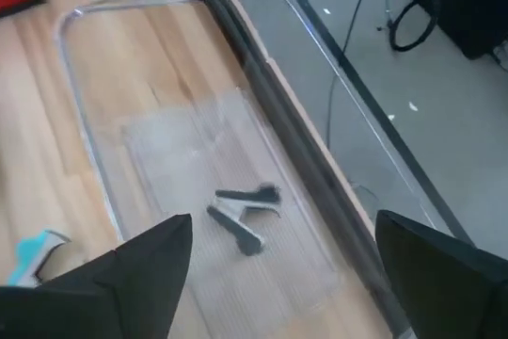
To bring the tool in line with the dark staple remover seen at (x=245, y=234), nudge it left.
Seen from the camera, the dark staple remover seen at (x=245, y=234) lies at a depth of 9.8 inches.
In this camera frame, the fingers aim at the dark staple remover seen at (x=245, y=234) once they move down.
